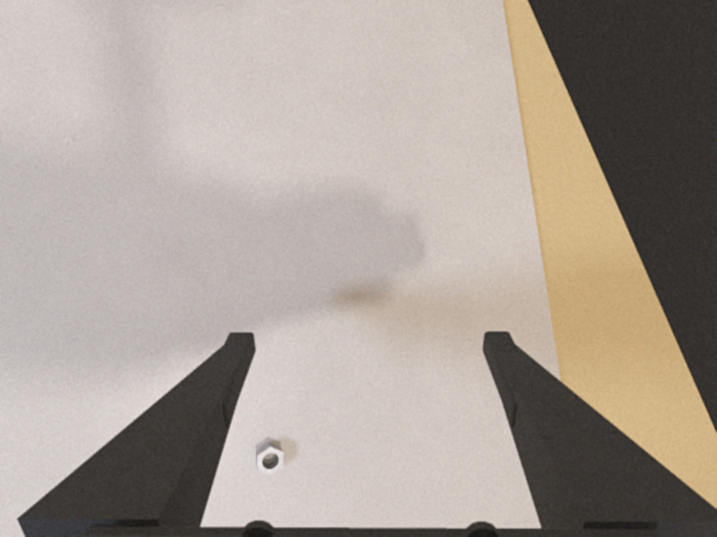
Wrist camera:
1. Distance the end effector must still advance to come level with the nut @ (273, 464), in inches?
Looks like 0.4 in.
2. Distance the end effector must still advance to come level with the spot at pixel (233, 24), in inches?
Looks like 2.7 in.
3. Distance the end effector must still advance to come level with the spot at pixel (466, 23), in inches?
Looks like 4.1 in.
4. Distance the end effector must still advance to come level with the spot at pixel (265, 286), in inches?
Looks like 1.5 in.
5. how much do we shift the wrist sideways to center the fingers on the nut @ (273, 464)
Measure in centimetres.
3.6 cm to the left, more or less.
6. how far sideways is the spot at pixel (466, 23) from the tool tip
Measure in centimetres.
4.1 cm to the right, more or less.
